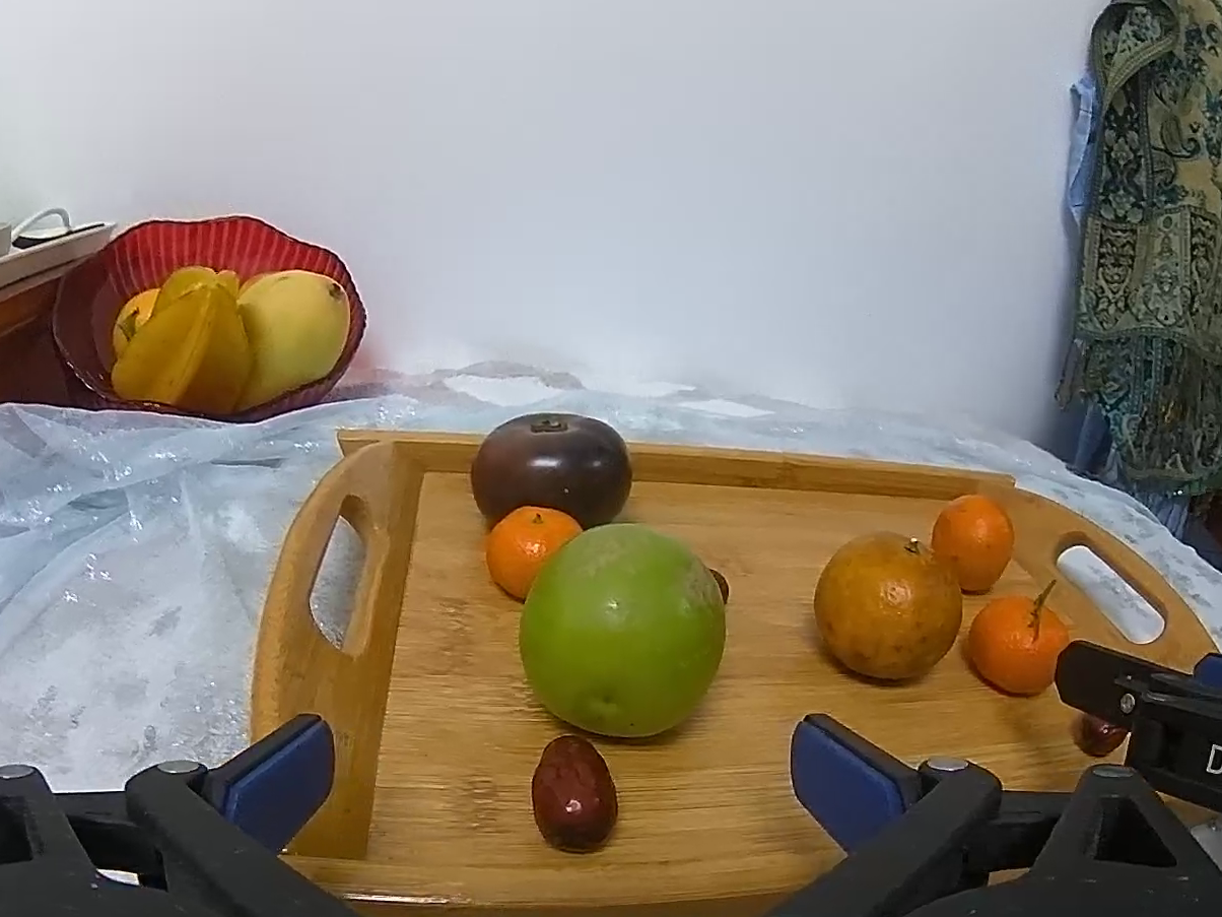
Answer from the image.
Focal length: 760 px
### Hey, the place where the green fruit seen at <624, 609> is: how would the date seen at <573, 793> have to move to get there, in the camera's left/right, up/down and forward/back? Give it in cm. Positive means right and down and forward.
(1.3, -4.3, 1.8)

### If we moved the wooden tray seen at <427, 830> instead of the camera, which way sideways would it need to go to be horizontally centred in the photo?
right

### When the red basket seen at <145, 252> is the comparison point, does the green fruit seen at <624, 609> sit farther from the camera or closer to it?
closer

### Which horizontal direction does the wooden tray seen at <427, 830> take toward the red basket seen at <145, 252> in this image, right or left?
left

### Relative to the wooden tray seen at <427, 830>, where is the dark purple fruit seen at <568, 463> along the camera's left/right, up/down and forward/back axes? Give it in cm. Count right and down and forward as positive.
(3.6, -10.4, 11.3)

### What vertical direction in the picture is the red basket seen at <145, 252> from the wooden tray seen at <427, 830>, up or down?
up

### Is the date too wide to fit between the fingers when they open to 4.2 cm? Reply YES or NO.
NO.

